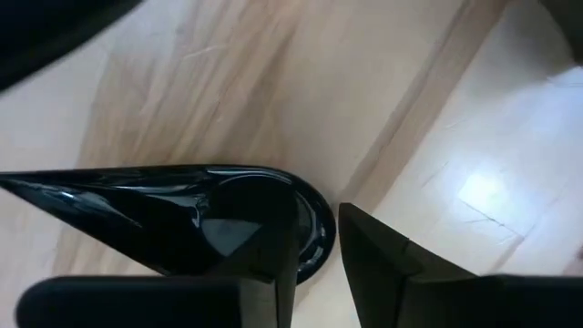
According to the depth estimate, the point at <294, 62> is 9.4 cm from the camera.
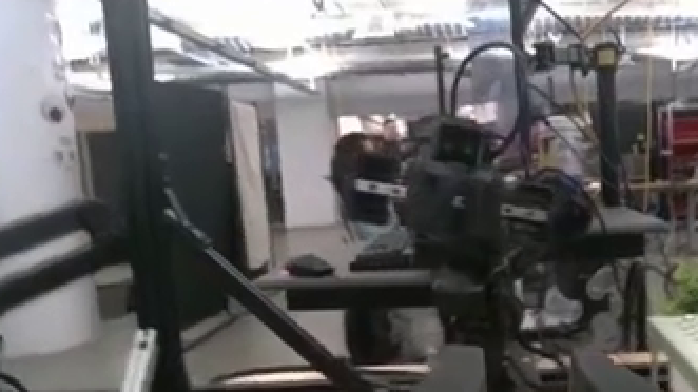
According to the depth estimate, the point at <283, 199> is 451.9 cm from the camera.
